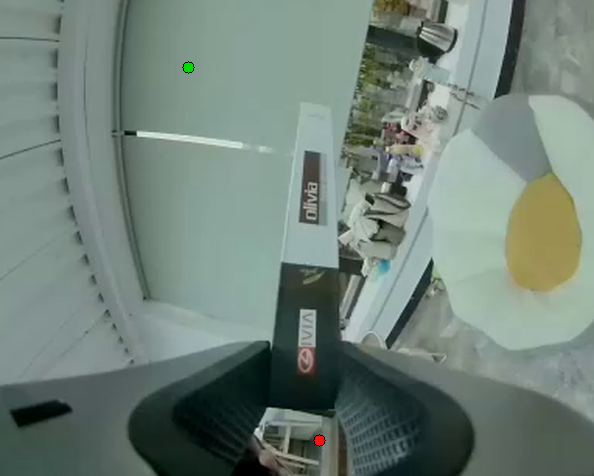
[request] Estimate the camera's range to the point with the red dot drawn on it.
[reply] I'd say 2.4 meters.
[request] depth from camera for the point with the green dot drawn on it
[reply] About 1.2 meters from the camera.
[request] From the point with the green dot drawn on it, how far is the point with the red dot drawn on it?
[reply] That's roughly 4.0 meters.
